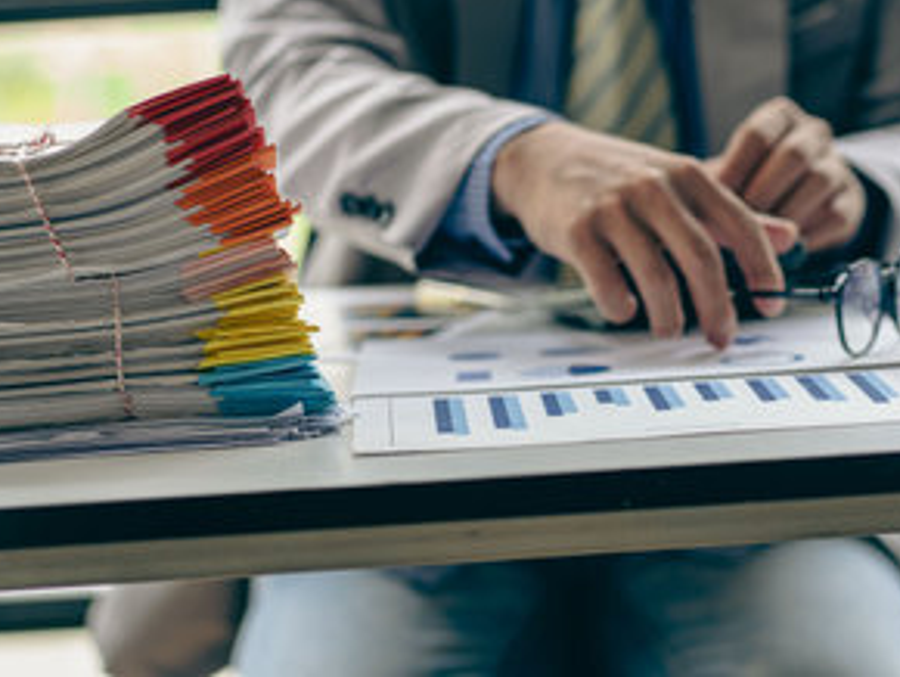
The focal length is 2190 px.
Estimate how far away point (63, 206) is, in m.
1.12
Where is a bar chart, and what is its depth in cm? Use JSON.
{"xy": [671, 408], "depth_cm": 115.4}
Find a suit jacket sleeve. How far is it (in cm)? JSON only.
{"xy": [352, 13], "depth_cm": 169.2}
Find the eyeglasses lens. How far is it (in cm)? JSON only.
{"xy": [861, 305], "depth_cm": 127.0}
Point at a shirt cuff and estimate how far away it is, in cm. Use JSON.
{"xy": [476, 215], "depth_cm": 141.6}
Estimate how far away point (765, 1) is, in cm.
174.2
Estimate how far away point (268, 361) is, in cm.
114.9
